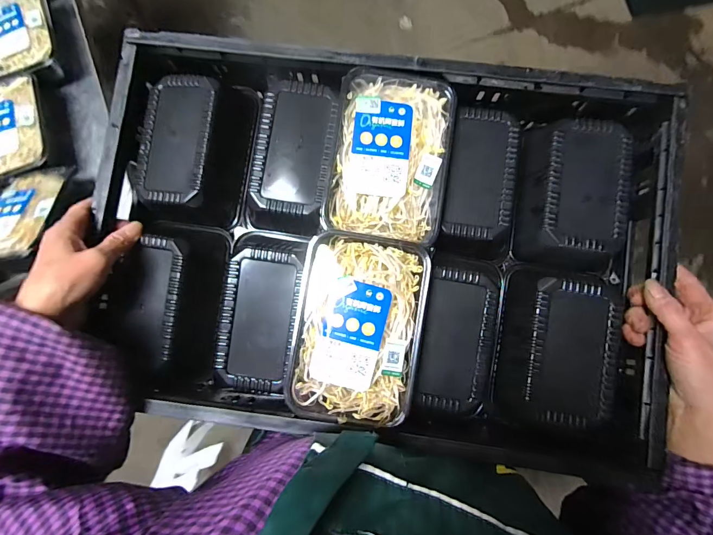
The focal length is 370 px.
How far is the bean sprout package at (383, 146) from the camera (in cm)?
39.5
